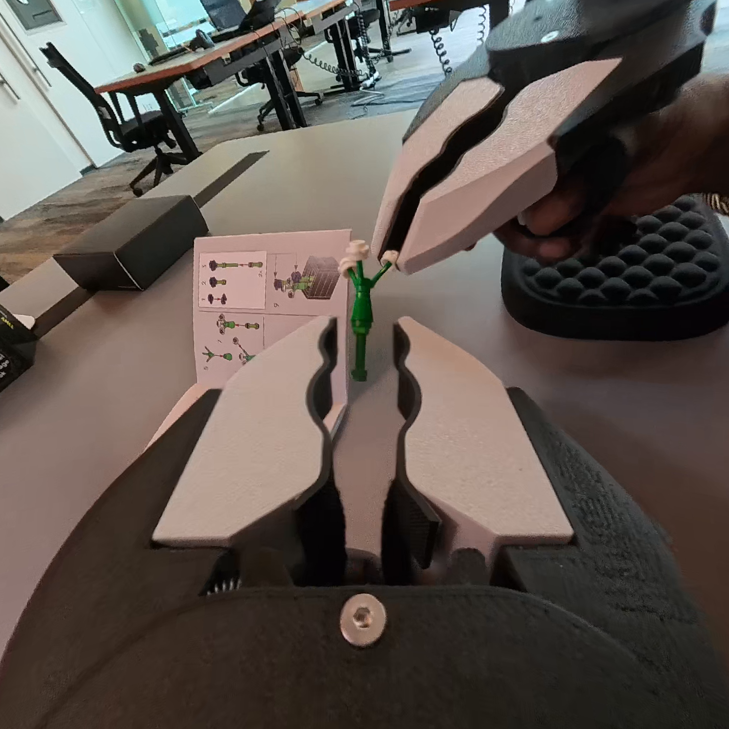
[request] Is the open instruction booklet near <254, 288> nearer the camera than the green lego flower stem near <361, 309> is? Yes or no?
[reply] no
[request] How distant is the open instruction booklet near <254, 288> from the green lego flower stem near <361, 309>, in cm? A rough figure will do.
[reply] 14cm
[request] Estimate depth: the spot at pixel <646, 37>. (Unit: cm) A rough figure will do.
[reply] 12cm
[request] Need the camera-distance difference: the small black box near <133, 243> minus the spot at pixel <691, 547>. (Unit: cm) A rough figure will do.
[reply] 24cm
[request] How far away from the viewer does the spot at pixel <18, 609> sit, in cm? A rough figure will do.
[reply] 20cm
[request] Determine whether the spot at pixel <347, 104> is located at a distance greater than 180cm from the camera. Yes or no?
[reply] yes
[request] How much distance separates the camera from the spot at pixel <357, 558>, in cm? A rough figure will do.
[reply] 17cm
